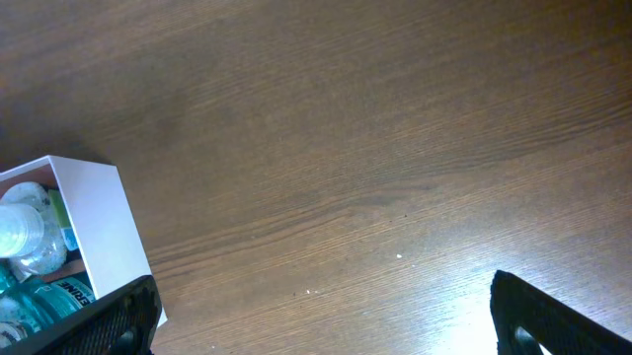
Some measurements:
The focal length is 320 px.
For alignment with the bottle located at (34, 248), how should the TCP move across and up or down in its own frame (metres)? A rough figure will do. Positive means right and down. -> -0.23, 0.09
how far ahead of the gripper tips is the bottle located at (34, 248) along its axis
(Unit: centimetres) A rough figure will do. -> 14
